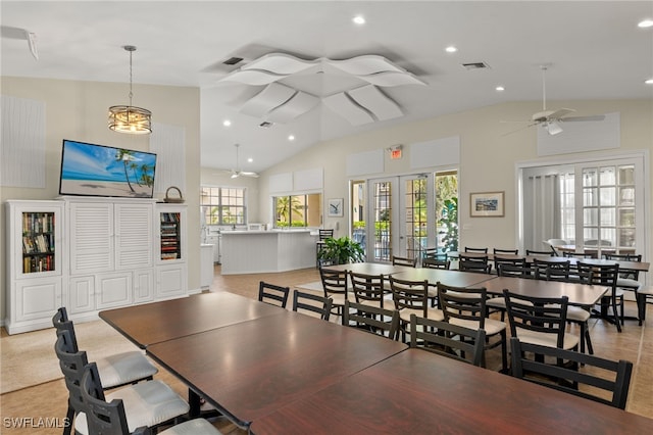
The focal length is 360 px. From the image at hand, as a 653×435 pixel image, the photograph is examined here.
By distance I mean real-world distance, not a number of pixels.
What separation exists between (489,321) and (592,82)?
4.26 meters

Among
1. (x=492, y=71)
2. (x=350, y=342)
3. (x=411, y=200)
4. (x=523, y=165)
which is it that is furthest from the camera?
(x=411, y=200)

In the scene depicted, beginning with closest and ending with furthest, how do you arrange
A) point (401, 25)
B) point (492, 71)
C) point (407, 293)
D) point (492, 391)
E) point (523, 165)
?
point (492, 391)
point (407, 293)
point (401, 25)
point (492, 71)
point (523, 165)

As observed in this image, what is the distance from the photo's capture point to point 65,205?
15.8 feet

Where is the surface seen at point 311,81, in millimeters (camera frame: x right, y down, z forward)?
(-274, -2521, 6668)

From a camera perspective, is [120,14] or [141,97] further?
[141,97]

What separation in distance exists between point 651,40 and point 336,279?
424 centimetres

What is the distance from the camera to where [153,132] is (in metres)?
5.90

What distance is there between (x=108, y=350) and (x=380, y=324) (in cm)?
325

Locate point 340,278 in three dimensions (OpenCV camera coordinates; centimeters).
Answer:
(16, 71, 422)

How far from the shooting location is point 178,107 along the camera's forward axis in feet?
20.3

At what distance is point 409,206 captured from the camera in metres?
8.87

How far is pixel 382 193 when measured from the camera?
368 inches

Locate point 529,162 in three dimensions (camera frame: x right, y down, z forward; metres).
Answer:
(3.82, -1.03, 6.79)

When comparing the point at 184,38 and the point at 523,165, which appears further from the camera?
the point at 523,165

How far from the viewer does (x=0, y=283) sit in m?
4.62

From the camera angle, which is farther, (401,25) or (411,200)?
(411,200)

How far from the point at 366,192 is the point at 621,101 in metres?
5.41

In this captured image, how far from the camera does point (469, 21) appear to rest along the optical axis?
3846 mm

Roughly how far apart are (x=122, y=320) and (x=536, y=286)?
363 cm

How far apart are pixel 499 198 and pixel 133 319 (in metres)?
6.82

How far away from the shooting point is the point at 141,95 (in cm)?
576

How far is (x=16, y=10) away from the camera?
10.6ft
